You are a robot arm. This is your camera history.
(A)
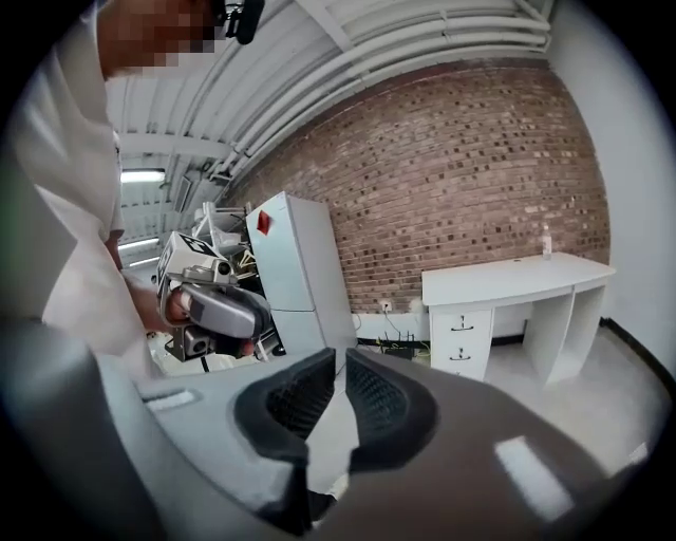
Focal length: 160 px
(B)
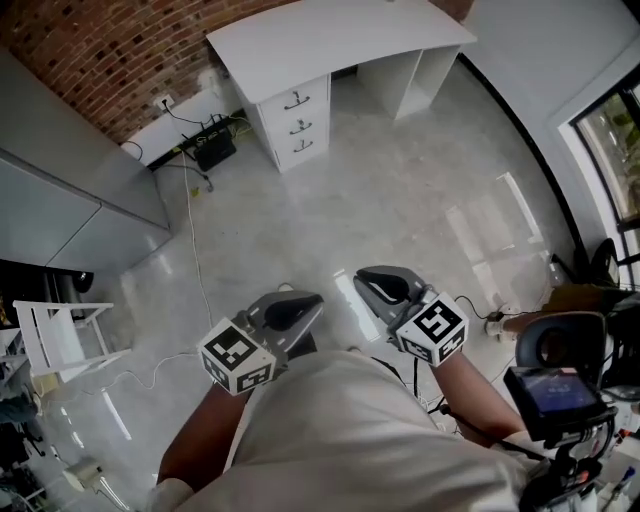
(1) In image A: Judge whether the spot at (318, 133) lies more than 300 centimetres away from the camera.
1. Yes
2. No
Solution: 2
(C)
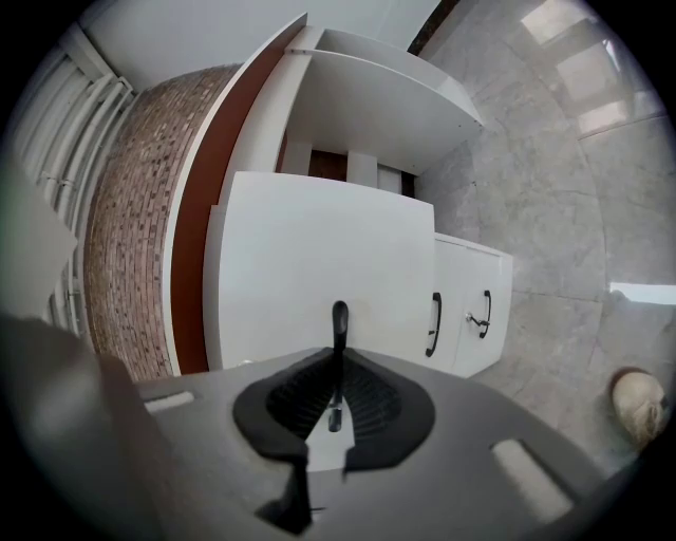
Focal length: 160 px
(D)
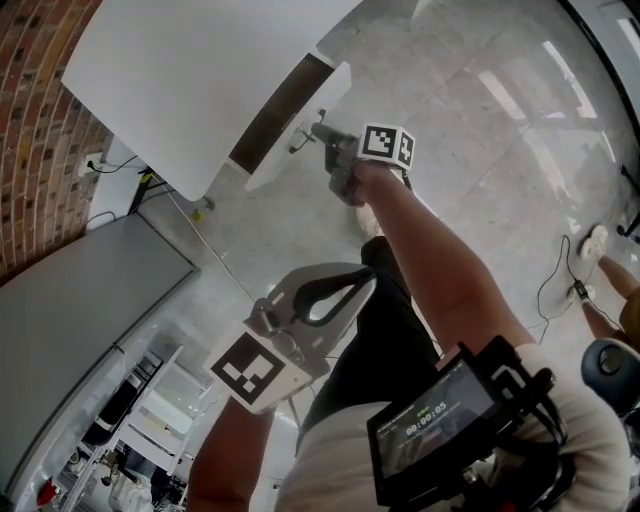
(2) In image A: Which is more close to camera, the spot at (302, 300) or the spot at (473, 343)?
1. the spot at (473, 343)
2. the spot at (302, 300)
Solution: 1
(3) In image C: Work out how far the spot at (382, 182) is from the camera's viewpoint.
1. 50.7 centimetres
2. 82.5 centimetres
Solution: 2
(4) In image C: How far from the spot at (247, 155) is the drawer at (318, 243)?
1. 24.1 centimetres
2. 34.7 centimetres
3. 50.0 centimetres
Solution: 1
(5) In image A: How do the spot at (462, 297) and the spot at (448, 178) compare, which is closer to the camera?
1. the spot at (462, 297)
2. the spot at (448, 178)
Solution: 1
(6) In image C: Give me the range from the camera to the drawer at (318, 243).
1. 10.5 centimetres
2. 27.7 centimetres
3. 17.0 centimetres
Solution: 1
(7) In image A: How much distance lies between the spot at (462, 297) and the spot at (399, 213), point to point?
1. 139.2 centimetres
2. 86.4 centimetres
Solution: 2
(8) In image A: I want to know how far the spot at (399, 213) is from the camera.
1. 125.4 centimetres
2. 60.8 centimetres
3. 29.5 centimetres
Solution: 1
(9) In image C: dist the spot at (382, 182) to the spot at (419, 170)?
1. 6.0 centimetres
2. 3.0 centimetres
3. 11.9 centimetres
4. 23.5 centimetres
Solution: 4
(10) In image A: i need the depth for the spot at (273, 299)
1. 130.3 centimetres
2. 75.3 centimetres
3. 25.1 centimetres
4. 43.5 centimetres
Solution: 1
